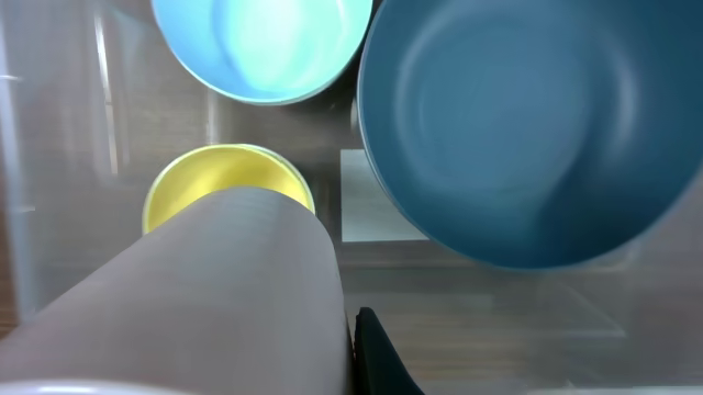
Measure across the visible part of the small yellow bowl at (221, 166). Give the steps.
True span ≈ 7.3 cm
Edges: (148, 193), (299, 174)
Span in pixels = sqrt((299 - 148)^2 + (193 - 174)^2) = 152 px
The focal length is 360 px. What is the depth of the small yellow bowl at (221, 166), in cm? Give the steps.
Depth = focal length * true span / span in pixels = 360 * 7.3 / 152 = 17.3 cm
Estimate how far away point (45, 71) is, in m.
0.265
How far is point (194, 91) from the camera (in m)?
0.269
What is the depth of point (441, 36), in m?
0.243
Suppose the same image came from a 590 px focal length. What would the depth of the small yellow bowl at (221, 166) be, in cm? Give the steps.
Depth = focal length * true span / span in pixels = 590 * 7.3 / 152 = 28.3 cm
